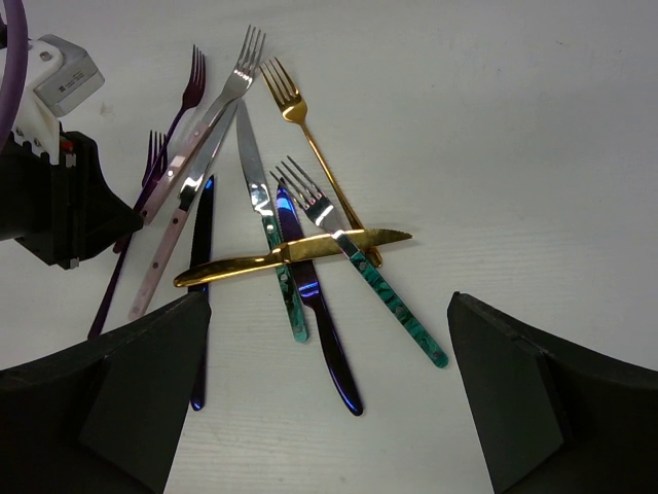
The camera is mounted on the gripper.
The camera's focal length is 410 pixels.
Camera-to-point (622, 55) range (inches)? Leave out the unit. 12.9
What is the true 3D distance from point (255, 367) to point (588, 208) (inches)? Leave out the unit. 12.0
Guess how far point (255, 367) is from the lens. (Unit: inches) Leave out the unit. 14.0
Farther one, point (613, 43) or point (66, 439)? point (613, 43)
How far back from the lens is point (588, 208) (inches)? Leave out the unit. 12.6
